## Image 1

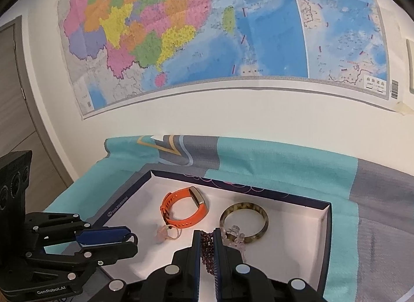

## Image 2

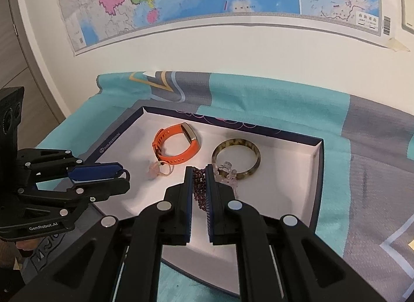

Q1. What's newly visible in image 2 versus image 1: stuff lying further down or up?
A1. Down

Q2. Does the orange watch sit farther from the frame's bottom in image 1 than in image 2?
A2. No

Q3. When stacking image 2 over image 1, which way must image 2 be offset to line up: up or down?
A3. Down

